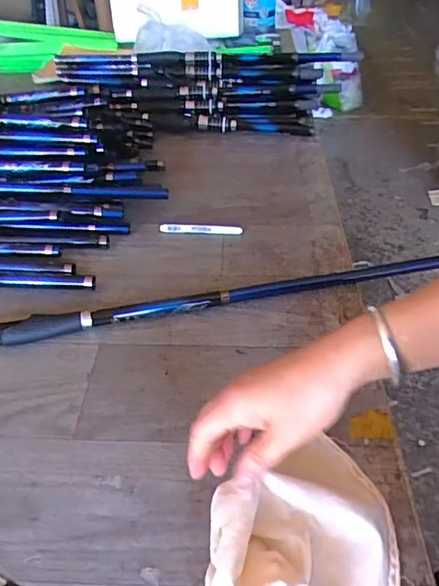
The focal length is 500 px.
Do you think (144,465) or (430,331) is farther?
(144,465)

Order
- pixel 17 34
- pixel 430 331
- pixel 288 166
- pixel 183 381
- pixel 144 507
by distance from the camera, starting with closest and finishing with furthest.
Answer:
pixel 430 331 < pixel 144 507 < pixel 183 381 < pixel 288 166 < pixel 17 34

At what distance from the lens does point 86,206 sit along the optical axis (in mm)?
726

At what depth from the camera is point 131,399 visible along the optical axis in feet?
1.708

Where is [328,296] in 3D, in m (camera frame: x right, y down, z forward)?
(0.137, 0.004, 0.631)

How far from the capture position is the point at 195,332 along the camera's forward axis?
0.591 meters

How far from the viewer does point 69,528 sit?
1.393 ft

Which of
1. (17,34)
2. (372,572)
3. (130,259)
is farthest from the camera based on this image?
(17,34)

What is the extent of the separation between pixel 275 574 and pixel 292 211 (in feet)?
1.754

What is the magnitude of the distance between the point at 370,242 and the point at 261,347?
1.492 m

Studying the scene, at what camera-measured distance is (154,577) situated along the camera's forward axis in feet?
1.297

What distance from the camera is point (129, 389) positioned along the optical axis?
533 millimetres

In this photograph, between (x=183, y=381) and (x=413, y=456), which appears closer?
(x=183, y=381)

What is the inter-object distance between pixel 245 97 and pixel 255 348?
60.8 centimetres

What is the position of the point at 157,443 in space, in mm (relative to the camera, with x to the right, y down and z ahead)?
(-59, 144, 480)

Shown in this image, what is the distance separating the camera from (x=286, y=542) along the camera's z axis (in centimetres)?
39.2

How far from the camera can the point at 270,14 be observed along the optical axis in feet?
4.640

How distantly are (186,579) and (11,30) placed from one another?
1414mm

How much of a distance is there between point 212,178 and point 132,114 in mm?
246

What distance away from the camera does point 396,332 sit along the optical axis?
1.086ft

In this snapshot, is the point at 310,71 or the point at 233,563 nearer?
the point at 233,563

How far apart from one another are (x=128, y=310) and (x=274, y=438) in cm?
30.4

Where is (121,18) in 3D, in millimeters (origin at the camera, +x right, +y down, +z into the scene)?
(-239, -665, 1200)
